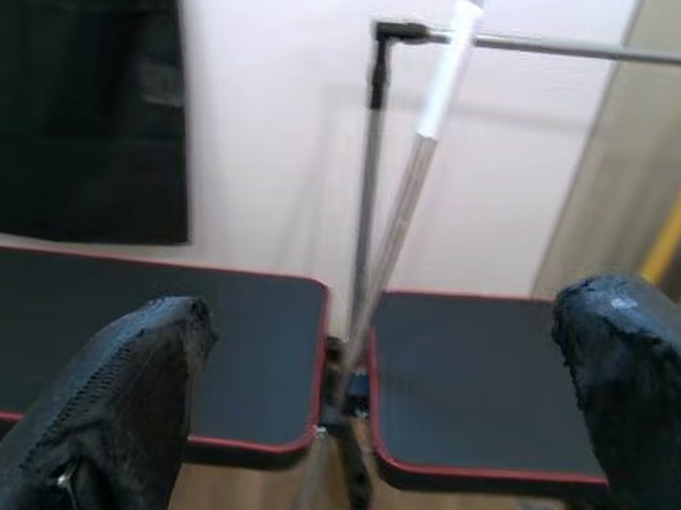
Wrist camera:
(1) Identify the one closer to the camera: the point at column 670, row 401 or the point at column 624, row 80.
Solution: the point at column 670, row 401
(2) Which is the closer of the two, the point at column 393, row 435 or the point at column 653, row 336?
Solution: the point at column 653, row 336
(3) Estimate the distance from the camera to the point at column 314, row 391. Answer in mm.
Solution: 575 millimetres
(4) Quick one: depth of the point at column 678, row 205? Answer in mm.
Solution: 1091 millimetres
(5) what is distance between the point at column 624, row 80 and the point at column 670, row 401
Answer in mm.
Solution: 1051 millimetres
(6) Please tell me the depth of the point at column 649, row 360 as seen from the camera. Answer in mm.
Solution: 76 millimetres
(7) Say how far the point at column 678, row 205 is from the point at column 649, row 360. Answer in mm.
Solution: 1200 millimetres
(8) Measure the straight-line distance from the point at column 653, row 336 to the point at column 393, row 435. Answer in mm.
Solution: 492 millimetres
